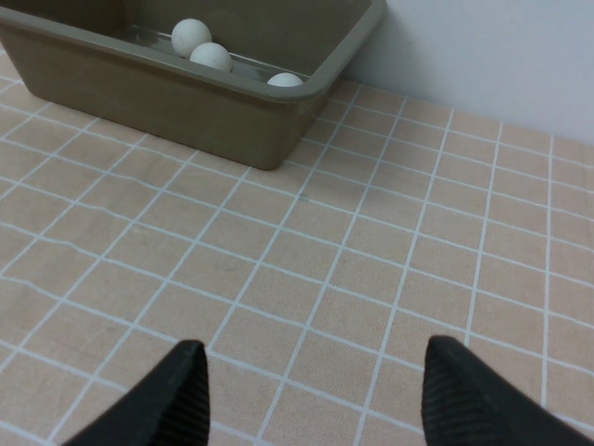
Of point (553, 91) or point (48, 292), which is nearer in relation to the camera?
point (48, 292)

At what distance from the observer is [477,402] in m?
0.087

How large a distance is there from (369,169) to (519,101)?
185 mm

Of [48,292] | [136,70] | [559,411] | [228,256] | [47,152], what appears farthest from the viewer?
[47,152]

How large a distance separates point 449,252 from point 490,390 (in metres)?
0.333

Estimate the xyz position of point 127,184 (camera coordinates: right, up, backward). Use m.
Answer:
(-0.130, 0.029, -0.430)

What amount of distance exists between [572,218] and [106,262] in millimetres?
360

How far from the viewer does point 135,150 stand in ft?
1.516

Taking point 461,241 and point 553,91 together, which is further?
point 553,91

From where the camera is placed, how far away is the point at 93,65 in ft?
1.422

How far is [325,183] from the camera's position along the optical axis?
0.456m

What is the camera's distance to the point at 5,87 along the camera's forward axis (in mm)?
510

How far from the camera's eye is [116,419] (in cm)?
8.5

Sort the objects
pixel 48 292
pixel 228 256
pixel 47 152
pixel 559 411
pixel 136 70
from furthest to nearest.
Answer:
pixel 47 152
pixel 136 70
pixel 228 256
pixel 48 292
pixel 559 411

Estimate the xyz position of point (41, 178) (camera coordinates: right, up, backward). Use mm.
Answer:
(-192, 34, -425)

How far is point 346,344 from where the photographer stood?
1.120ft

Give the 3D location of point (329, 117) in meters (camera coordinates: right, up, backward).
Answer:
(0.031, 0.100, -0.533)

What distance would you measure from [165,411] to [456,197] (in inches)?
16.05

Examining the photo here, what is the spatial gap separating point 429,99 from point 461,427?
0.526m

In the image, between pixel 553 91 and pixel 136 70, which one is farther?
pixel 553 91

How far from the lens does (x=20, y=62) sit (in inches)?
18.45

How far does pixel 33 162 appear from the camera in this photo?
17.23 inches

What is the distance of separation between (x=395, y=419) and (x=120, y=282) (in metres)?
0.188
